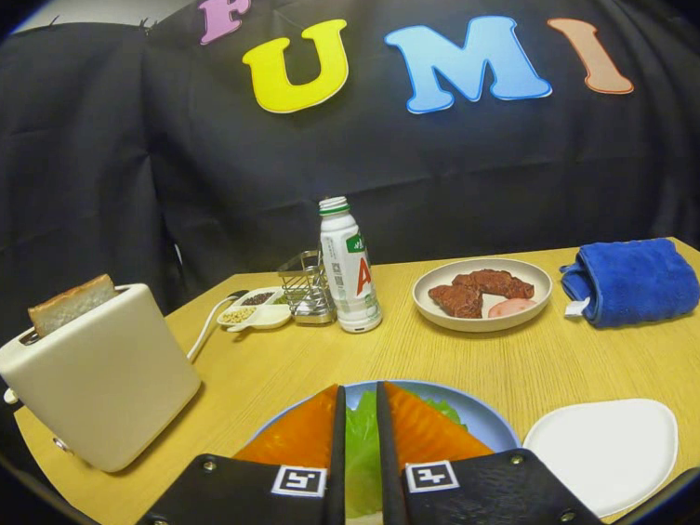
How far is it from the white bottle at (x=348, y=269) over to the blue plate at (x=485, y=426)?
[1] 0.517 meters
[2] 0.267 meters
2
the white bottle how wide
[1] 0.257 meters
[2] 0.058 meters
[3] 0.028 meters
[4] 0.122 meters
2
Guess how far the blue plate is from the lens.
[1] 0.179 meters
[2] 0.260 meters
1
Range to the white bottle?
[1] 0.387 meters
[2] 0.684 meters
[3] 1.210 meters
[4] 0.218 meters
1
